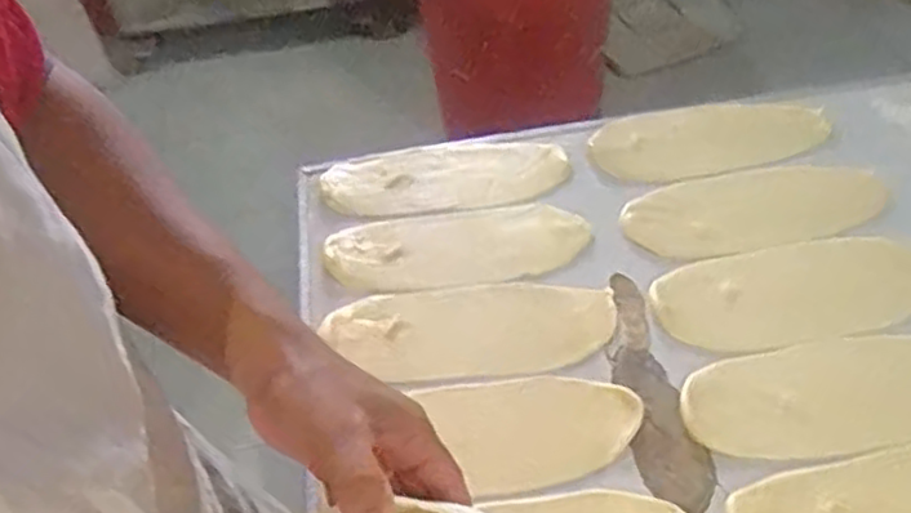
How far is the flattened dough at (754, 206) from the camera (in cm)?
68.8
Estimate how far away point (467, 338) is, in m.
0.623
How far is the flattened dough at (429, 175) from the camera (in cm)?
76.1
